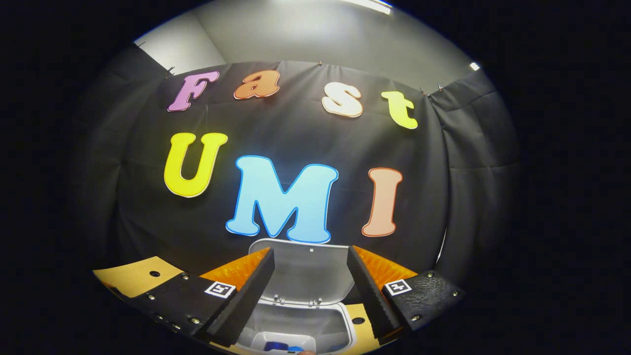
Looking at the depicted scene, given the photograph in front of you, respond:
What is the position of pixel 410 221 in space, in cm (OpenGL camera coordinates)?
(39.6, -18.3, -53.8)

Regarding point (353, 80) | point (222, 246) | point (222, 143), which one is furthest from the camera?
point (353, 80)

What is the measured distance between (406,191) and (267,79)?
837 millimetres

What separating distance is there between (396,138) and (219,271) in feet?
2.414

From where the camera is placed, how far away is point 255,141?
522 millimetres

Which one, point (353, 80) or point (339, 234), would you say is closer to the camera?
point (339, 234)

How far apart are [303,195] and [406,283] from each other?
45.0 cm

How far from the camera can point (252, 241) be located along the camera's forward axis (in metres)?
0.464

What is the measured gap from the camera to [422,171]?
0.583m

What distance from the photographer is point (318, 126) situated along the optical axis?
565 millimetres

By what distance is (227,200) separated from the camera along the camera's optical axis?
1.561 feet

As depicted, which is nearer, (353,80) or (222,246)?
(222,246)

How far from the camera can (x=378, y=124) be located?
605 millimetres

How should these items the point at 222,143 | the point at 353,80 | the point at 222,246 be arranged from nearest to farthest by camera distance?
1. the point at 222,246
2. the point at 222,143
3. the point at 353,80

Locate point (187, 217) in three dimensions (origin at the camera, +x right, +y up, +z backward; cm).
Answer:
(-47.8, -15.6, -44.0)

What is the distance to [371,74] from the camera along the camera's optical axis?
0.685 m

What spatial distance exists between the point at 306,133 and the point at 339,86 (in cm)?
36.8

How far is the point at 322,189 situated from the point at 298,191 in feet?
0.249

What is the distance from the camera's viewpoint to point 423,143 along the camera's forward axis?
617 millimetres

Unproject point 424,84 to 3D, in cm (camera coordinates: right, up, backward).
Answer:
(88.6, 88.2, -77.0)

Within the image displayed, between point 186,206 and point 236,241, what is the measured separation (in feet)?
0.829

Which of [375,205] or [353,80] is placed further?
[353,80]

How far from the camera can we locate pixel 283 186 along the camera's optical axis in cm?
50.4
